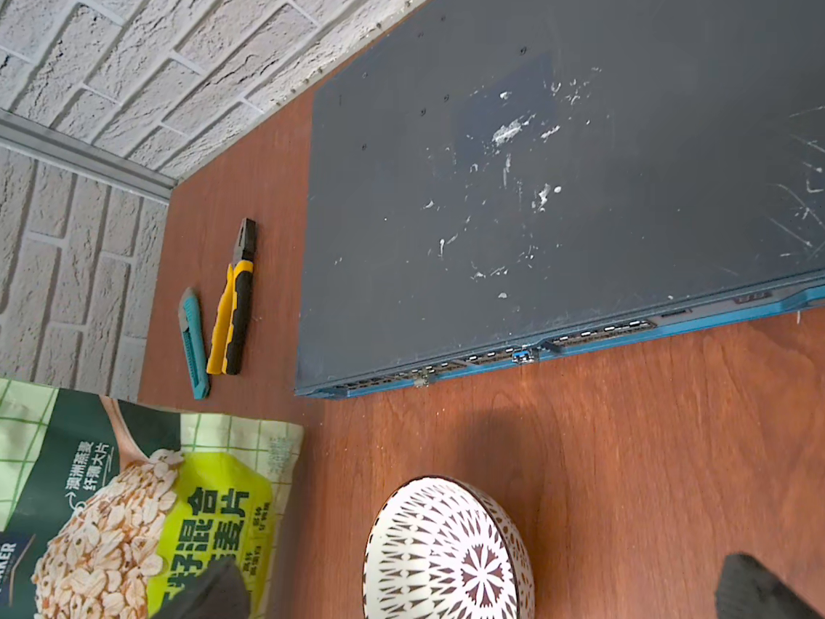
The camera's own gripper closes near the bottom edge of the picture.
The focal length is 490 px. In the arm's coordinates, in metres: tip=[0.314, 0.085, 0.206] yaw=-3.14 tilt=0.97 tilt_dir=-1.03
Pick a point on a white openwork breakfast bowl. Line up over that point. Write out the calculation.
White openwork breakfast bowl: at (449, 584)
Going straight down, the gripper lands at: (722, 527)
Offset right in the image ~ -0.164 m
Offset up in the image ~ -0.039 m
Image right, in the arm's axes = (cos(yaw), sin(yaw)) = (cos(-3.14), sin(-3.14)) = (-1.000, -0.002)
Image up, in the arm's axes = (-sin(yaw), cos(yaw)) = (0.002, -1.000)
Move = offset right * image right + offset up * image up = -0.164 * (-1.000, -0.002) + (-0.039) * (0.002, -1.000) = (0.164, 0.039) m
New position = tip + move = (0.314, 0.085) + (0.164, 0.039) = (0.478, 0.124) m
Length of the move = sqrt(0.164**2 + 0.039**2) = 0.169 m
Lined up to begin with (within 0.02 m)? 0.169 >= 0.02, so no
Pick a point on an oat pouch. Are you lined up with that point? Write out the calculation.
Oat pouch: at (76, 500)
Going straight down, the gripper lands at: (722, 527)
Offset right in the image ~ -0.347 m
Offset up in the image ~ 0.006 m
Image right, in the arm's axes = (cos(yaw), sin(yaw)) = (cos(-3.14), sin(-3.14)) = (-1.000, -0.002)
Image up, in the arm's axes = (-sin(yaw), cos(yaw)) = (0.002, -1.000)
Move = offset right * image right + offset up * image up = -0.347 * (-1.000, -0.002) + 0.006 * (0.002, -1.000) = (0.347, -0.005) m
New position = tip + move = (0.314, 0.085) + (0.347, -0.005) = (0.661, 0.080) m
Length of the move = sqrt(0.347**2 + (-0.005)**2) = 0.347 m
Lined up (within 0.02 m)? 0.347 >= 0.02, so no
